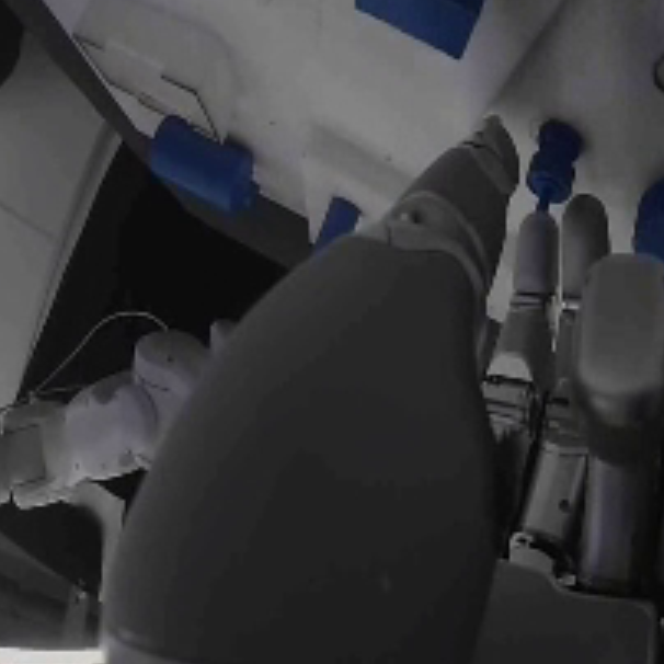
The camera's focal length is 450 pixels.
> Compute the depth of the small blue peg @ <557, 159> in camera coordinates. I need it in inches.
about 4.4 inches
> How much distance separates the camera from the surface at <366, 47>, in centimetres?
about 11.3 centimetres
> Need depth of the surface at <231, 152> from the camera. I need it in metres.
about 0.253 metres
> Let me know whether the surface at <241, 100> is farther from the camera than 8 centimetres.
yes
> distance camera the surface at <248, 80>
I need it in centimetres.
about 18.1 centimetres
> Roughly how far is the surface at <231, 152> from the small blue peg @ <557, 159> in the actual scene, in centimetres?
about 19.2 centimetres
